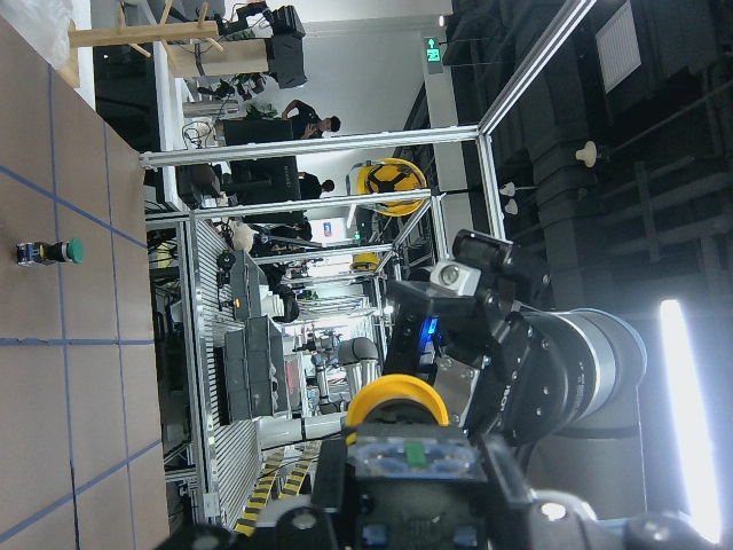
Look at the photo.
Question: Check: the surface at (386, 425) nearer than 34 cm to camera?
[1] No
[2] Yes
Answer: [2] Yes

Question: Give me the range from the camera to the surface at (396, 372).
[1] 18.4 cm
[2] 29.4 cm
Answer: [2] 29.4 cm

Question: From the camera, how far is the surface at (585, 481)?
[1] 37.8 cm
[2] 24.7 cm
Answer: [1] 37.8 cm

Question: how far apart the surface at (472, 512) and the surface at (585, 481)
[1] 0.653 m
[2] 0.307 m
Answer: [2] 0.307 m

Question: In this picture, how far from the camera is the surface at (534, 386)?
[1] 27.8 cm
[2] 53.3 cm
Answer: [1] 27.8 cm

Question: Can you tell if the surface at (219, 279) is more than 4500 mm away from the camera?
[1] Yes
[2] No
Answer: [2] No

